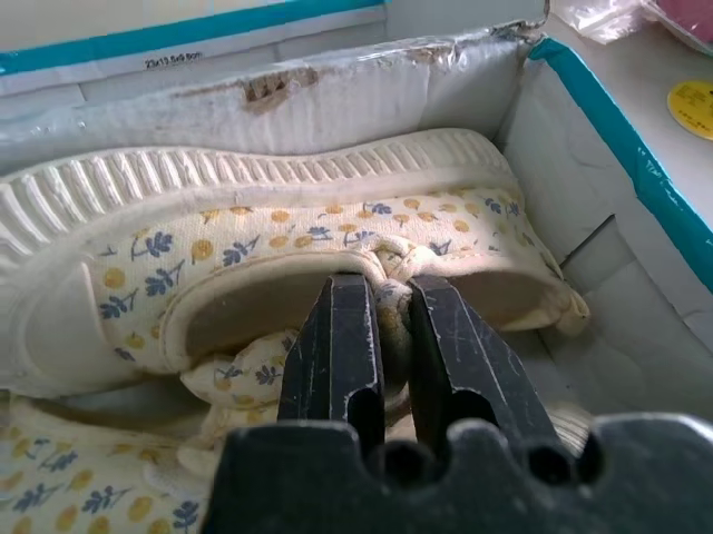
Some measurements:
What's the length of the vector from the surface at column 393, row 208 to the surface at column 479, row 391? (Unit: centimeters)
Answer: 7.8
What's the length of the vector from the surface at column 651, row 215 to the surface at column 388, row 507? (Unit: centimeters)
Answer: 10.1
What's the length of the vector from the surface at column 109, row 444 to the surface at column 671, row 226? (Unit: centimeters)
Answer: 15.7
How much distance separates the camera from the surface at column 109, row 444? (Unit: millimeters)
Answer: 122
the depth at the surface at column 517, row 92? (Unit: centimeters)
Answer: 14.2
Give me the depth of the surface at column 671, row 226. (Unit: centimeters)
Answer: 10.4
